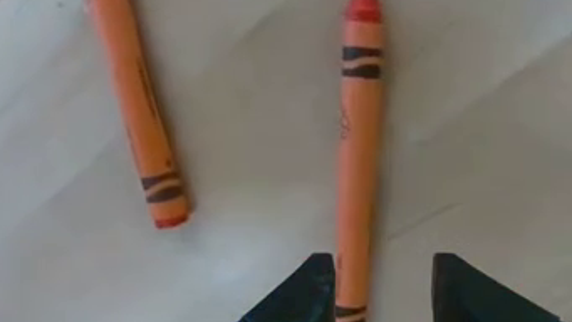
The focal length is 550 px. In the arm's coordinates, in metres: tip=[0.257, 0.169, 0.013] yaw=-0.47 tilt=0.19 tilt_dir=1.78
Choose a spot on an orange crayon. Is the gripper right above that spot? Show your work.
Orange crayon: at (361, 151)
Where the gripper would land: (392, 248)
Error right in the image ~ -0.008 m
Error up in the image ~ 0.024 m
Image right, in the arm's axes = (cos(yaw), sin(yaw)) = (cos(-0.47), sin(-0.47)) = (0.892, -0.453)
Image up, in the arm's axes = (-sin(yaw), cos(yaw)) = (0.453, 0.892)
Move = error right * image right + error up * image up = -0.008 * (0.892, -0.453) + 0.024 * (0.453, 0.892) = (0.004, 0.025) m
Goal = tip + move = (0.257, 0.169) + (0.004, 0.025) = (0.261, 0.194) m
Distance to move = sqrt(0.004**2 + 0.025**2) = 0.025 m
Lined up (within 0.02 m)? 0.025 >= 0.02, so no
